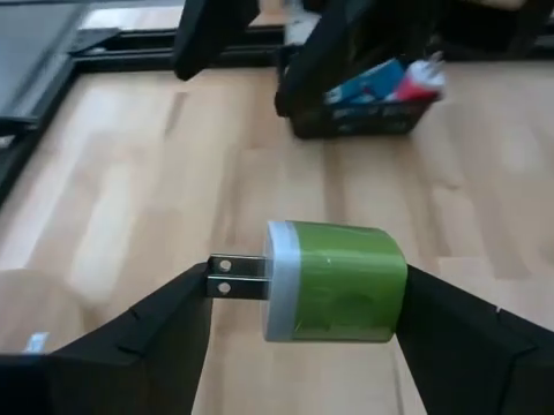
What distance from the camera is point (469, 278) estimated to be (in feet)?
0.96

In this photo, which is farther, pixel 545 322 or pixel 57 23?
pixel 57 23

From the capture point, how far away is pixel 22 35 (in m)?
2.38

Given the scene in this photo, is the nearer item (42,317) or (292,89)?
(292,89)

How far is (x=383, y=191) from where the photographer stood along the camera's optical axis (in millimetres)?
350

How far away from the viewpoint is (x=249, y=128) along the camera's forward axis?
1.352ft

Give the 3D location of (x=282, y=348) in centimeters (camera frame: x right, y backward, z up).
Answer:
(0.4, -26.8, -10.2)

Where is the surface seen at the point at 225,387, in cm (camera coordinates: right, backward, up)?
(-3.5, -25.3, -12.4)

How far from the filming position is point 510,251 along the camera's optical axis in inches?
12.05

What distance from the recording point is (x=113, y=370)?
4.9 cm

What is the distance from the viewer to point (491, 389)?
0.211ft

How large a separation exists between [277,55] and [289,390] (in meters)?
0.32

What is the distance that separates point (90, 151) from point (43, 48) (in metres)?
2.41

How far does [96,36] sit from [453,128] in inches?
18.73

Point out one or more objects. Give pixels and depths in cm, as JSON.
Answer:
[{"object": "green plug adapter", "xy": [336, 283], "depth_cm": 8.6}]

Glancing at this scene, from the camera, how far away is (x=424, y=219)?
32.9 cm

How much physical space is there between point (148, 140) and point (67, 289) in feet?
0.65

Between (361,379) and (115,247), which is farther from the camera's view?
(115,247)
